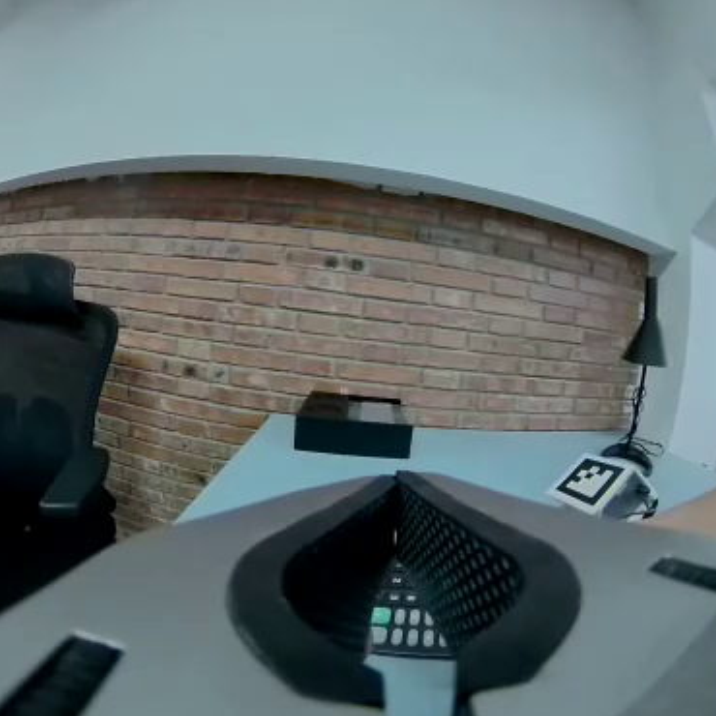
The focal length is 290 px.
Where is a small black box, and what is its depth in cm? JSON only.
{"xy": [331, 424], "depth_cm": 57.3}
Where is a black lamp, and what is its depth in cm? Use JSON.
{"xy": [647, 349], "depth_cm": 57.5}
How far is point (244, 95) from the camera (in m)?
0.584
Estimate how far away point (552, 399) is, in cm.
84.8
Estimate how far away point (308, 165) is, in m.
0.645
